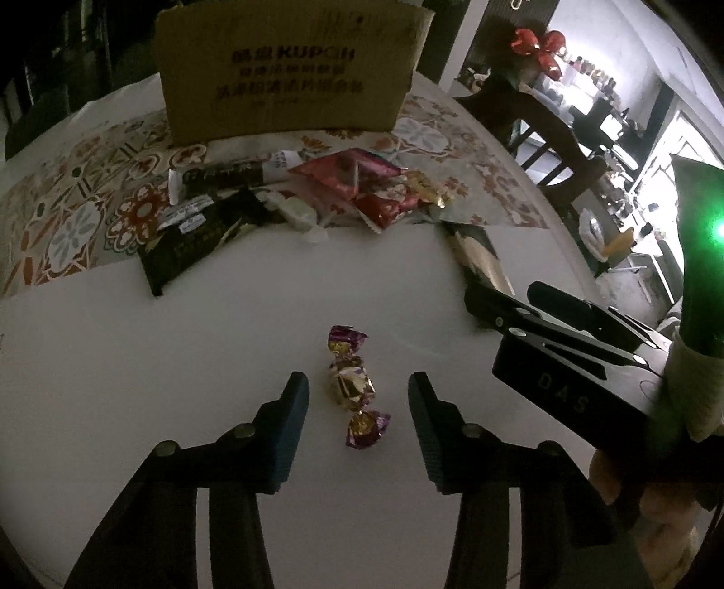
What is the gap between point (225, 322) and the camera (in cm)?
13.9

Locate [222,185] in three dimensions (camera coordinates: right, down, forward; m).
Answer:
(-0.101, -0.092, 0.175)

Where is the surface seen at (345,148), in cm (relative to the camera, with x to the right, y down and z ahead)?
(-1.2, -14.8, 22.8)

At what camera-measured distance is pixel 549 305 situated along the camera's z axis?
0.159 meters

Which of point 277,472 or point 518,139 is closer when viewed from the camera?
point 277,472

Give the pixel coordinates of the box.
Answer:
(290, 68)

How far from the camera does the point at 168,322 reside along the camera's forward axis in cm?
13.2

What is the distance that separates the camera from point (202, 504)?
95 millimetres

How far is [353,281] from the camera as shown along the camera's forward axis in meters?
0.164

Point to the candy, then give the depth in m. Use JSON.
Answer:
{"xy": [353, 385], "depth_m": 0.120}

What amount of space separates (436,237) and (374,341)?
9.6 cm

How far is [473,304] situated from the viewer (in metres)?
0.145

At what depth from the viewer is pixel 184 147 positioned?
20.1 cm

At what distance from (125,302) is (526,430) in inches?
10.48

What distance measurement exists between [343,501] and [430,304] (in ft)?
0.400

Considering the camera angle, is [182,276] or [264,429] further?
[182,276]

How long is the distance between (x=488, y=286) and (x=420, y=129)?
0.227 metres

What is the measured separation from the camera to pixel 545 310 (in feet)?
0.533

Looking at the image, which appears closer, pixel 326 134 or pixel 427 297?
pixel 427 297
